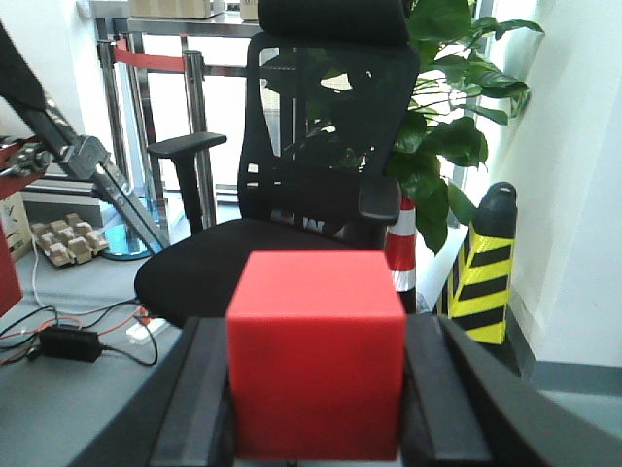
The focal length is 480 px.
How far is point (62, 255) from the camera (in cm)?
206.4
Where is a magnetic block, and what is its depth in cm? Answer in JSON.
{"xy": [316, 318], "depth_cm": 8.0}
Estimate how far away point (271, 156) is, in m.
1.37
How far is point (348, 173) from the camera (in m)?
1.30
